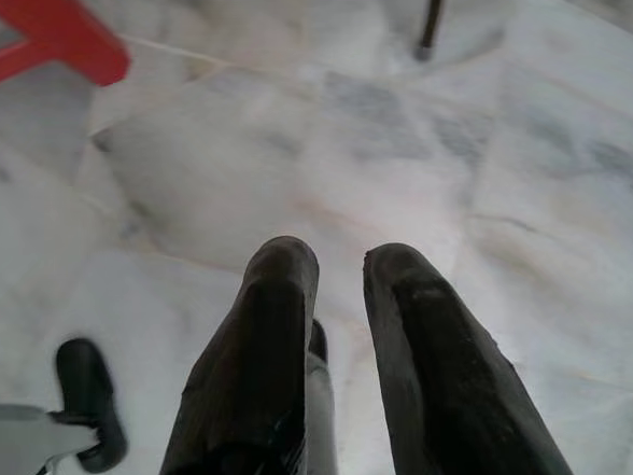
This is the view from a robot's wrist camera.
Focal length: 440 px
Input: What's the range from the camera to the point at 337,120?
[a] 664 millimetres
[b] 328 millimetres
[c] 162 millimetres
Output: [a]
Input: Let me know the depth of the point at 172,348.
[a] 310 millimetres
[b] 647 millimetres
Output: [b]
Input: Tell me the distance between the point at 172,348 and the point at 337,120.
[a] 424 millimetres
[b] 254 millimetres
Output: [a]
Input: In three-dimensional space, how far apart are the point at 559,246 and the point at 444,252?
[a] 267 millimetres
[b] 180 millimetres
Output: [b]
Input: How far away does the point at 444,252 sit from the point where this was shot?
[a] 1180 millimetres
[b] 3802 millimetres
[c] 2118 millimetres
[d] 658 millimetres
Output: [d]
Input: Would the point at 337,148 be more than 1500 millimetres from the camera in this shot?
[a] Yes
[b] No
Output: [b]
